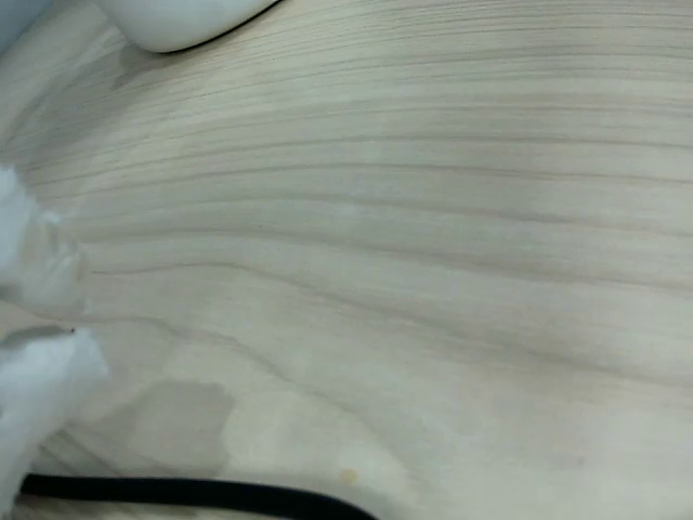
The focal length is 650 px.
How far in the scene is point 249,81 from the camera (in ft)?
0.485

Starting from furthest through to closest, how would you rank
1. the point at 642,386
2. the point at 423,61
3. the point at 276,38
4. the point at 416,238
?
the point at 276,38, the point at 423,61, the point at 416,238, the point at 642,386

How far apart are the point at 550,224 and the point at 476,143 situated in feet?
0.075

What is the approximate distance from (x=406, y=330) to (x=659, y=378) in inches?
1.38

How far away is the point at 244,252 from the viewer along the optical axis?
10.9 cm

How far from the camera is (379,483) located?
0.245 feet

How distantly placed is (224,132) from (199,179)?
0.014 metres

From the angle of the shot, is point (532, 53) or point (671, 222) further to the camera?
point (532, 53)

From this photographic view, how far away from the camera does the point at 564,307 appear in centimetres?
7.9

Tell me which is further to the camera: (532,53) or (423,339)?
(532,53)

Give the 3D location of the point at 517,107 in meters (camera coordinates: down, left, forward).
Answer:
(-0.029, -0.024, 0.105)

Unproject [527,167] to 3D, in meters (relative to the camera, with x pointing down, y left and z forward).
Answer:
(-0.017, -0.023, 0.096)

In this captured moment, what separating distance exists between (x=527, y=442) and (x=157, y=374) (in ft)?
0.201

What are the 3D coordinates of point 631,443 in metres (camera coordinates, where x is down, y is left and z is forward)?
(0.019, -0.029, 0.065)

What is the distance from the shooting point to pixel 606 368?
0.236 feet

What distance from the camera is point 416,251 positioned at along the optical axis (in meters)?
0.095

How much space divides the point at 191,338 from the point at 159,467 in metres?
0.023

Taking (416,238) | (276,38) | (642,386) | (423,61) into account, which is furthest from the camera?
(276,38)

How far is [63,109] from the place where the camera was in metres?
0.201

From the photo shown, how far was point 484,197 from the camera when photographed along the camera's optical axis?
9.6cm

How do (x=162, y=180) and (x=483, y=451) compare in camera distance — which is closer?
(x=483, y=451)

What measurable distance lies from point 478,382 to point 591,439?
17 mm

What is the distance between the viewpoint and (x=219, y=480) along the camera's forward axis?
0.272ft
